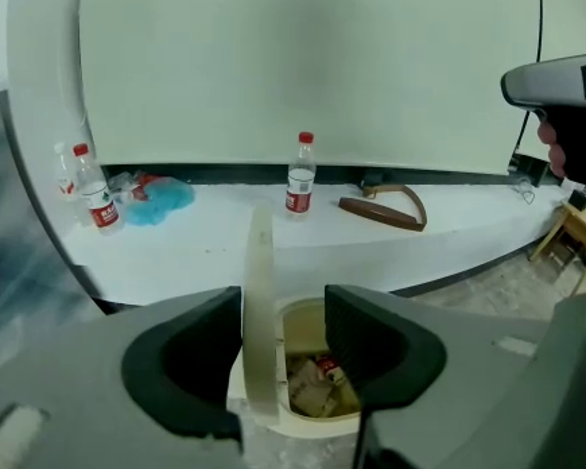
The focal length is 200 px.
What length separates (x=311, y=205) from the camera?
597 mm

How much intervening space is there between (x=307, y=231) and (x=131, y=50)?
2.073 feet

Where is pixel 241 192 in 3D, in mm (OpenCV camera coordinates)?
(-161, -131, 614)

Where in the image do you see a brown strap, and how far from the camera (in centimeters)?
(384, 212), 56.2 centimeters

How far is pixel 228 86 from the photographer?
0.379 meters

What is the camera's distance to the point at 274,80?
387 mm

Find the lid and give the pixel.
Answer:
(259, 295)

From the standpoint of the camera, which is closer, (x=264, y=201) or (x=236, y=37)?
(x=236, y=37)

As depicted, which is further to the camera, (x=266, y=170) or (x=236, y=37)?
(x=266, y=170)

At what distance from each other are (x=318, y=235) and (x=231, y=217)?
0.229 m

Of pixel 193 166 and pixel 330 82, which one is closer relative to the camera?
pixel 330 82

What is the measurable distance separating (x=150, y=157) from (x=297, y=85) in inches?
17.27

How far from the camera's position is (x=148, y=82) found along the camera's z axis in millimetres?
328

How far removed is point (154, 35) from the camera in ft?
0.847

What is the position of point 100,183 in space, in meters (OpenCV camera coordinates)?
(-0.430, -0.092, 0.333)

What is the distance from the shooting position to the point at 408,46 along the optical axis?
0.359 meters

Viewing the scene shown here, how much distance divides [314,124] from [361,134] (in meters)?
0.144

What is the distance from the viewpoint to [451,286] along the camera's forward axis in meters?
0.877

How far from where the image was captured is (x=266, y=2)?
10.25 inches

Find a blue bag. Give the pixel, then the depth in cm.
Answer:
(162,198), 49.7 cm
